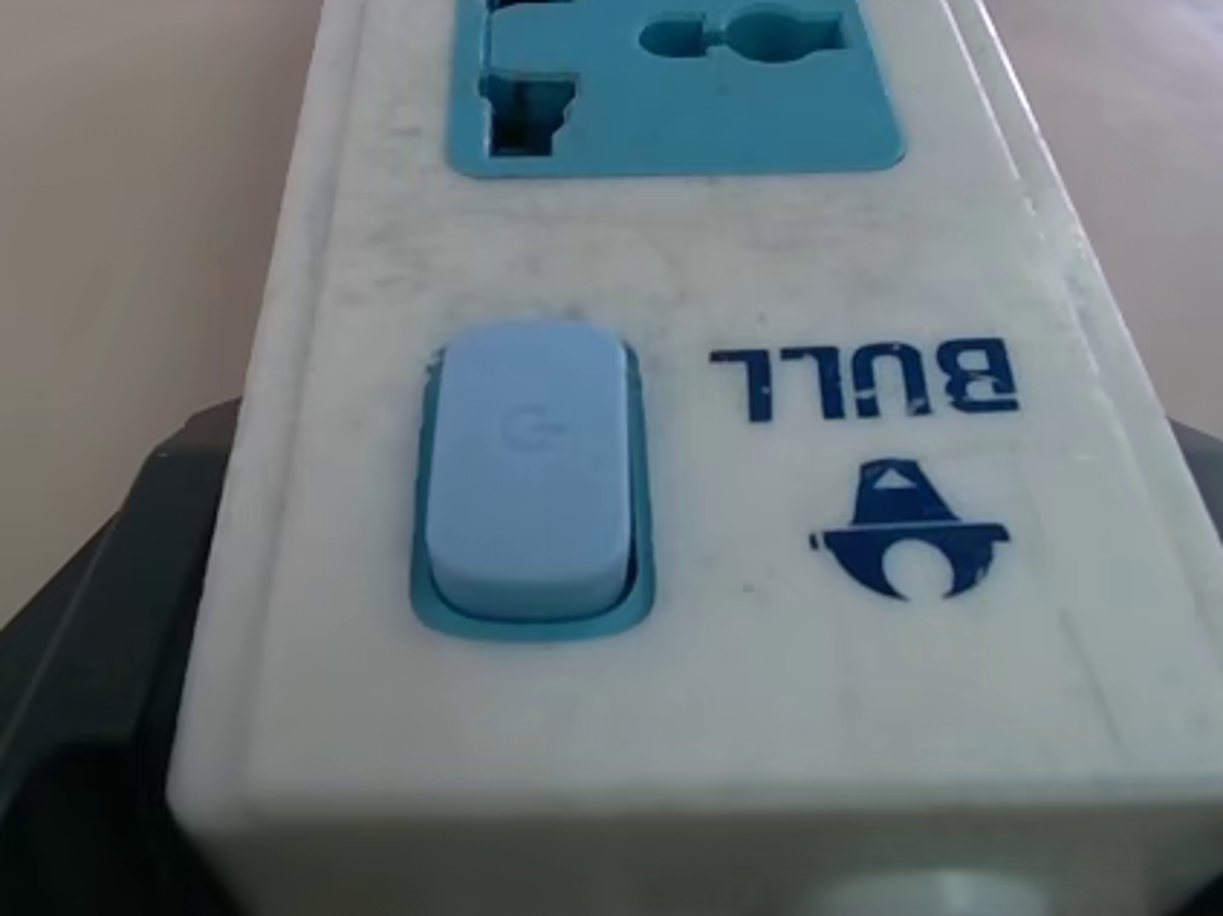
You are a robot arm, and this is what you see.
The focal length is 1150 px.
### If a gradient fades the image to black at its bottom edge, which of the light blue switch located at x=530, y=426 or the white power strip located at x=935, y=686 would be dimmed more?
the white power strip

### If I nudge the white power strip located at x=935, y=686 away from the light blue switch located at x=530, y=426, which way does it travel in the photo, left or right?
right

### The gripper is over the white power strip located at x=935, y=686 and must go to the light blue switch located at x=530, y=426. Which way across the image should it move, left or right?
left

